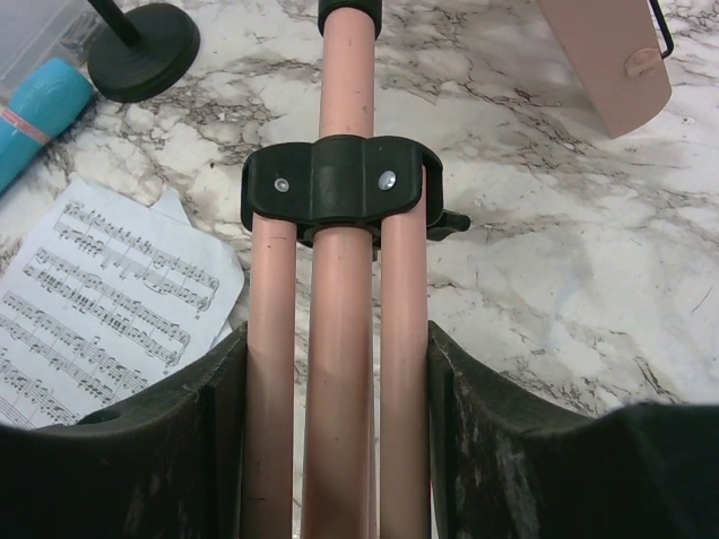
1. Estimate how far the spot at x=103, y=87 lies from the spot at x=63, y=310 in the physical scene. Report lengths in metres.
I get 0.209 m.
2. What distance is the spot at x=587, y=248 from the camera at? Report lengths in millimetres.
The camera is 263 mm from the spot at x=587, y=248.
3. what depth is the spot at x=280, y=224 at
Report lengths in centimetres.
I'd estimate 12.8 cm.
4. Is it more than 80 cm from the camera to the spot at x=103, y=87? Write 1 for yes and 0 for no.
0
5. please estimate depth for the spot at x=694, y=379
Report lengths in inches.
8.8 in.
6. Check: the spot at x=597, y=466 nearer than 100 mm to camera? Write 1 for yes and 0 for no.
1
